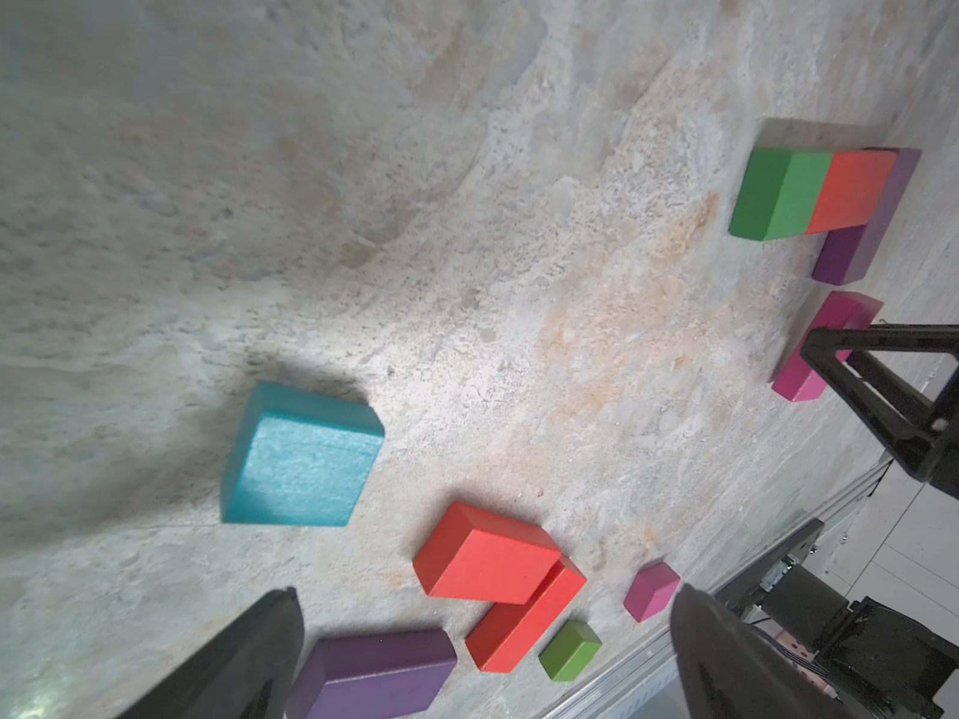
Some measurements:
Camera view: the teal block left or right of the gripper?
left

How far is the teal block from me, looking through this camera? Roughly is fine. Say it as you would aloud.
ninety-four millimetres

